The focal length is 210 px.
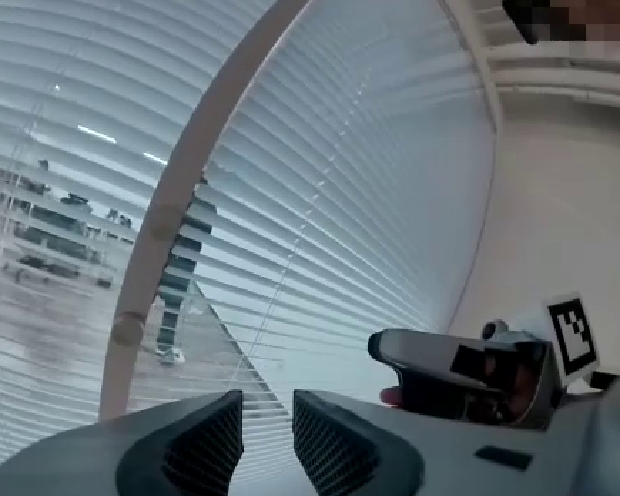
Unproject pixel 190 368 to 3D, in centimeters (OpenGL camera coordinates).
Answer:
(-15.4, -15.6, -22.4)

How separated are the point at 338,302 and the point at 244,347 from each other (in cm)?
18.9

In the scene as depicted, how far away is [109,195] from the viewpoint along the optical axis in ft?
0.49

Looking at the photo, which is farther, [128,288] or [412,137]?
[412,137]

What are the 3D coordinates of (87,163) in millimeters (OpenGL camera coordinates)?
(-194, 90, -131)

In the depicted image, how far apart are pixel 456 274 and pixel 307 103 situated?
888 mm

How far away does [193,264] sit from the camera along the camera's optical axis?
21.4cm

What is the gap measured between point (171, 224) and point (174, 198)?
2.5 centimetres

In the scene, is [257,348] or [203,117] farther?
[257,348]

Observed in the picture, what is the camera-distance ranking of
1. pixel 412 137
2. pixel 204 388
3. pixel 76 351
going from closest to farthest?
pixel 76 351 < pixel 204 388 < pixel 412 137

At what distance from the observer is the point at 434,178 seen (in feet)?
1.83

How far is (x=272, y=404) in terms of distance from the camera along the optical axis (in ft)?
1.08

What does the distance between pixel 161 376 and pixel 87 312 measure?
12.5 centimetres

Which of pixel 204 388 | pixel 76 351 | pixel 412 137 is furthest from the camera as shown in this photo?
pixel 412 137

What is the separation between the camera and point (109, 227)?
151 millimetres

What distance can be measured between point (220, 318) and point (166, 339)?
0.07 m

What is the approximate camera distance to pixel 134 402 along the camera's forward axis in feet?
0.56

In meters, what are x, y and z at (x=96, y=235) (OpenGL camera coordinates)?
(-0.196, 0.021, -0.143)

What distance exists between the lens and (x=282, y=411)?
351 mm

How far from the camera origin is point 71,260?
128 millimetres

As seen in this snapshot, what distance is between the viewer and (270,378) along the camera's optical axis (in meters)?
0.32

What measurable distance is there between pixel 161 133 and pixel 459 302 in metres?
1.24

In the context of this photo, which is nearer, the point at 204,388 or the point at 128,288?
the point at 128,288
